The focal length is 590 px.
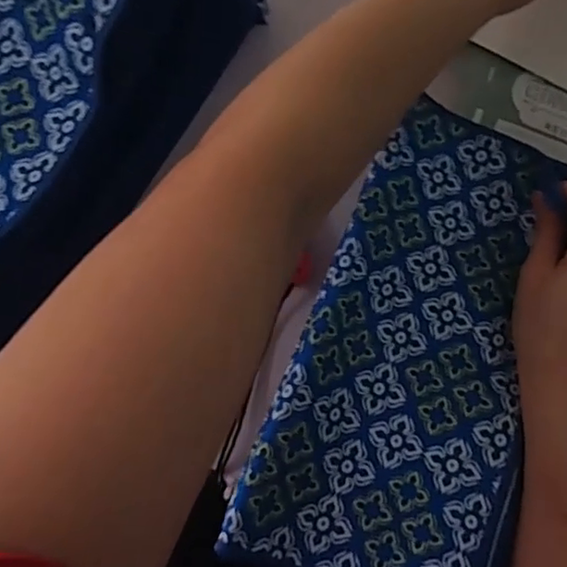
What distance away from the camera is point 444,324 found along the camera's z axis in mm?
356

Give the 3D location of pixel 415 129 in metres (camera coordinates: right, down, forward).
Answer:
(0.085, -0.099, 0.371)

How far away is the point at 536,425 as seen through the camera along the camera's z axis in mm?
322

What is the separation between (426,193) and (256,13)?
19.3cm

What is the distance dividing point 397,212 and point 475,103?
113 millimetres

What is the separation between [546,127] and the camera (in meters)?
0.40

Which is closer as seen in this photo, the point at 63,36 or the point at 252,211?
the point at 252,211

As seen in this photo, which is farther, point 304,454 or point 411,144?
point 411,144

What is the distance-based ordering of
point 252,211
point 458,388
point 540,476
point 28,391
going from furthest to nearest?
point 458,388 → point 540,476 → point 252,211 → point 28,391

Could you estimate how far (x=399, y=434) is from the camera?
0.34 m

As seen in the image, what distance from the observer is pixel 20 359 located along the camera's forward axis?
17.7cm

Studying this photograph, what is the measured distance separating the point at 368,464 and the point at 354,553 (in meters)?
0.05

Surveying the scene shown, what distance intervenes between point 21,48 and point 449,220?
0.891ft

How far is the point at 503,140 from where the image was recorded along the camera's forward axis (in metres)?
0.37

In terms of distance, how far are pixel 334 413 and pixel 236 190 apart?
17.5cm

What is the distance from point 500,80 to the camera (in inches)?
16.04

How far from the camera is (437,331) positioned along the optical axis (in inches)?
14.01

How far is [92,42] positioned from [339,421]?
0.25 m

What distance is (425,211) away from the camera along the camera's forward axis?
370 millimetres

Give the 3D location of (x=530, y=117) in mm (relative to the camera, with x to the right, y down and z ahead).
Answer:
(174, -116, 401)

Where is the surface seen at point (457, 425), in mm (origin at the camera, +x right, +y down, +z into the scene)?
(103, 83, 341)

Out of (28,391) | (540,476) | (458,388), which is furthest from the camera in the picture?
(458,388)

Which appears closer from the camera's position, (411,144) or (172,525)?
(172,525)
